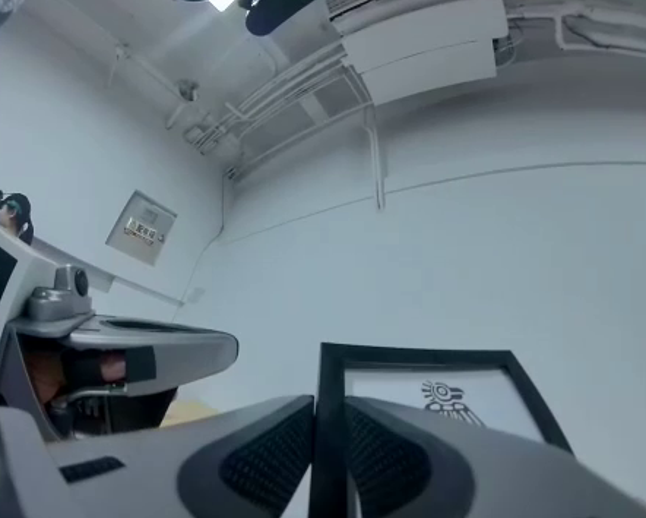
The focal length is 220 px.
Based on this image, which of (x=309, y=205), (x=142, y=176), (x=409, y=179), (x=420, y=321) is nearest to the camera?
(x=420, y=321)

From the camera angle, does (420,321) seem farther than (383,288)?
No

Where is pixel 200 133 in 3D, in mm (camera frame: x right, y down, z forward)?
(-1007, -1062, 1632)

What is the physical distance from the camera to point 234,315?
3.986 ft

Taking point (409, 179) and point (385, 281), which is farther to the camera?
point (409, 179)

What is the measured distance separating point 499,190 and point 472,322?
52.8cm

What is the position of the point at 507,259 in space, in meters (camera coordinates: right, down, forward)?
(0.605, -0.015, 0.598)

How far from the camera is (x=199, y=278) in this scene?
5.546 ft

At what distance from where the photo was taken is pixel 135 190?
1424 millimetres

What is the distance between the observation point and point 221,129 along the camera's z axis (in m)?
1.589

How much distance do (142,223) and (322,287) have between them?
5.142 feet

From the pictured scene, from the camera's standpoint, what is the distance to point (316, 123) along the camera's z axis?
154.4cm

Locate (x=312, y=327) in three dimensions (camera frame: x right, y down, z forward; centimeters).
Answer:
(-4.7, 28.4, 89.3)

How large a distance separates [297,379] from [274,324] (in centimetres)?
30.2

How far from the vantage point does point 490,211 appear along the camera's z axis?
27.51 inches

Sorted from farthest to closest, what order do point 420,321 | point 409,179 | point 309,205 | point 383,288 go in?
point 309,205
point 409,179
point 383,288
point 420,321

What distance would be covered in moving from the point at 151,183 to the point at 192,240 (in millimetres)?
586

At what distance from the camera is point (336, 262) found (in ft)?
3.207

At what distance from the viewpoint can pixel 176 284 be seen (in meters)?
1.610

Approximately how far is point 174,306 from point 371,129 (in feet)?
6.160

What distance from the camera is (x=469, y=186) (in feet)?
2.581

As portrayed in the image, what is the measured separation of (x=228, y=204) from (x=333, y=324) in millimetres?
1747

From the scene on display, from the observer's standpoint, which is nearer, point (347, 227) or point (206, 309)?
point (347, 227)
